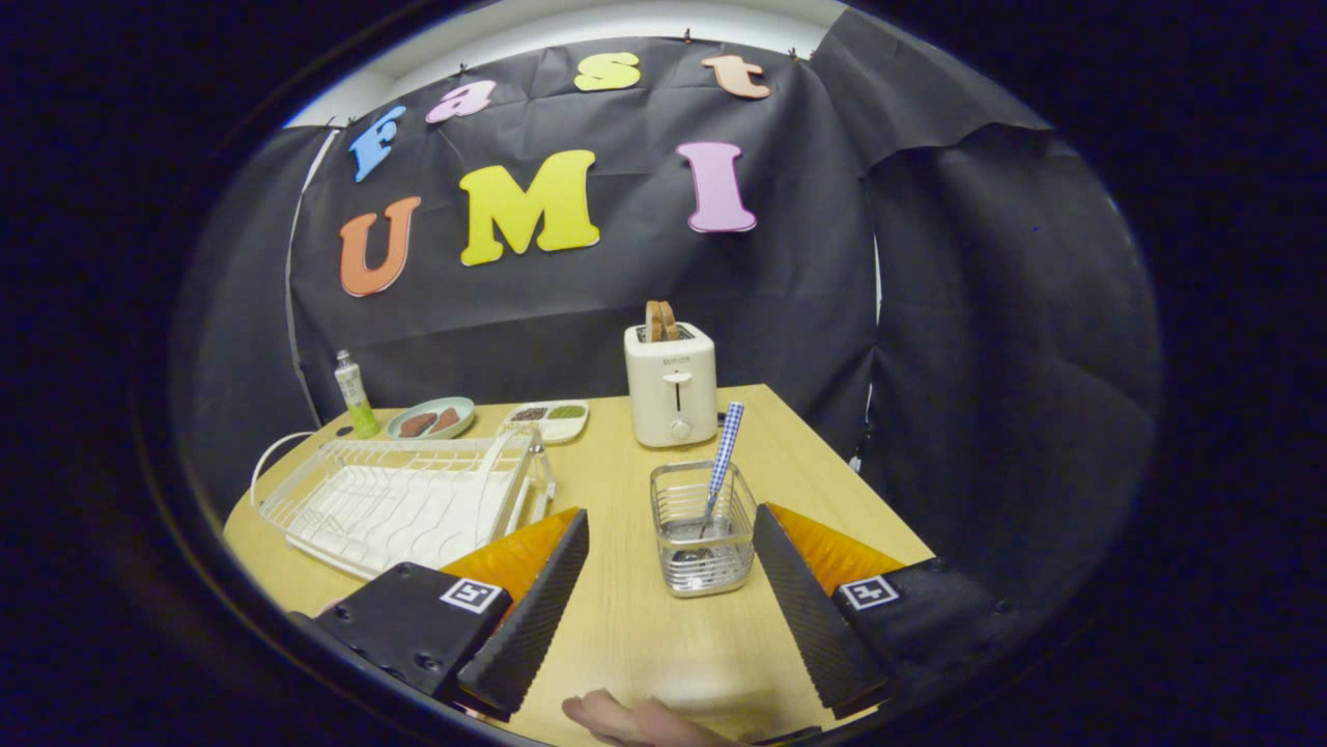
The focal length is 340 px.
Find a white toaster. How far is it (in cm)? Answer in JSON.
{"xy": [670, 366], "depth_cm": 41.7}
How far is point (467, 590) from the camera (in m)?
0.061
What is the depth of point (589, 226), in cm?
64.6
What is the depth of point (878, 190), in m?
0.581
